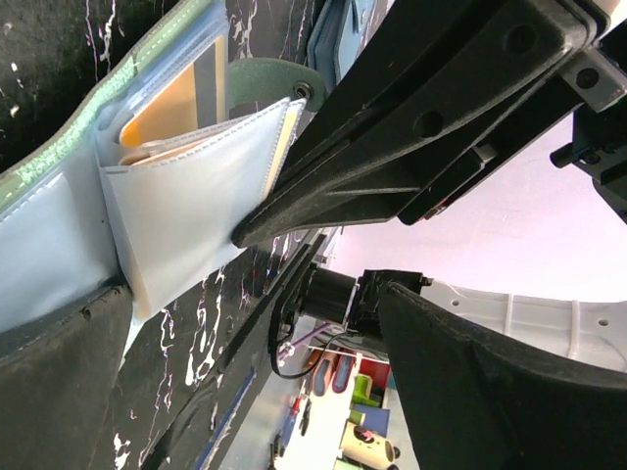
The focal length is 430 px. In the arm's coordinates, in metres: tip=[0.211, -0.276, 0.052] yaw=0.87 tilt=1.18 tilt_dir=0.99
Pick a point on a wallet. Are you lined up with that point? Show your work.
Wallet: pixel (123, 203)
Spot straight below the gripper: (191, 269)
Error right in the picture ≈ -0.021 m
Error up in the picture ≈ 0.046 m
Picture right, in the arm's axes = (cos(yaw), sin(yaw)) = (cos(0.87), sin(0.87)) = (0.645, 0.764)
Picture up, in the arm's axes = (-sin(yaw), cos(yaw)) = (-0.764, 0.645)
Move = error right · picture right + error up · picture up = -0.021 · (0.645, 0.764) + 0.046 · (-0.764, 0.645) = (-0.049, 0.014) m
Target = tip + move = (0.211, -0.276) + (-0.049, 0.014) = (0.162, -0.262) m
Distance to move = √((-0.049)² + 0.014²) = 0.051 m
Lined up (within 0.02 m)? 0.051 ≥ 0.02, so no
